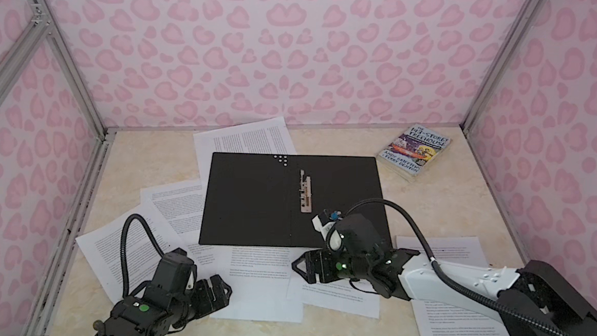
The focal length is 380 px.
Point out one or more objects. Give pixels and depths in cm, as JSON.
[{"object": "colourful paperback book", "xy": [414, 149], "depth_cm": 114.7}]
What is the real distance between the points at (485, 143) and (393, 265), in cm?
75.0
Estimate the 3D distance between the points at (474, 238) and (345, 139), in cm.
45.1
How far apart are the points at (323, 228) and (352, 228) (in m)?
0.129
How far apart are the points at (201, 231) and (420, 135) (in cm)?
72.0
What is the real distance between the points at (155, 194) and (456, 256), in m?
0.803
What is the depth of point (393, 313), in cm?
86.3
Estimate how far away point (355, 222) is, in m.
0.715
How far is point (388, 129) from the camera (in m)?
1.239
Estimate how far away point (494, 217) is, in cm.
103.8
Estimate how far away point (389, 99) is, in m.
1.195
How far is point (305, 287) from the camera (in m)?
0.902
